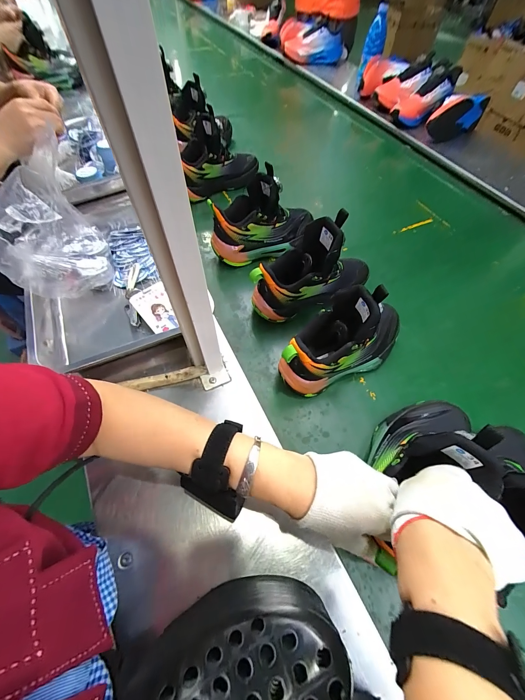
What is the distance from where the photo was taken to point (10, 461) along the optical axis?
20.6 cm

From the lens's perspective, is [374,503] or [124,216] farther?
[124,216]

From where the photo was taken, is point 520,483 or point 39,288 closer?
point 520,483

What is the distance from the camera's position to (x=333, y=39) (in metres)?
1.029

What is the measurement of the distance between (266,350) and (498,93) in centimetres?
254.0

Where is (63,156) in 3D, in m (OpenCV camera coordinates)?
(-0.511, -0.497, 0.717)

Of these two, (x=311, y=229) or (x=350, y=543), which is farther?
(x=311, y=229)

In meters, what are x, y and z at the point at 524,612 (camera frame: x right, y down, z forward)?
(0.295, 0.295, 0.315)

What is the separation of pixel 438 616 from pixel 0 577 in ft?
0.807

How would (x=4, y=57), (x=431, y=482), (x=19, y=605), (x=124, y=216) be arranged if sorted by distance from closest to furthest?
(x=19, y=605)
(x=431, y=482)
(x=124, y=216)
(x=4, y=57)

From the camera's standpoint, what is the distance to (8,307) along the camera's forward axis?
2.650 ft

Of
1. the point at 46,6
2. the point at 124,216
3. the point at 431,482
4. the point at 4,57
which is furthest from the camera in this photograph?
the point at 46,6

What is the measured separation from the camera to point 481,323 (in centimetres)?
53.2

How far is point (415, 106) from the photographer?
2.733 feet

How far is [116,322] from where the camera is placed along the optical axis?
0.529m

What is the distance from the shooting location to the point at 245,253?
566 millimetres

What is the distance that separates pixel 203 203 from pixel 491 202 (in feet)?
2.429

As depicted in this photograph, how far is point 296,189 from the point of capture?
0.943 meters

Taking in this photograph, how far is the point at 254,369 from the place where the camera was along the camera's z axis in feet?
1.538

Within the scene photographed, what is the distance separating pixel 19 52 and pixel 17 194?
36.24 inches

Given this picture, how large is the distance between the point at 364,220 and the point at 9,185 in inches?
40.67

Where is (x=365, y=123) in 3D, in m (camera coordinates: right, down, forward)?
(0.330, -0.728, 0.900)

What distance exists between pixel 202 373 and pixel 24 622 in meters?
0.289
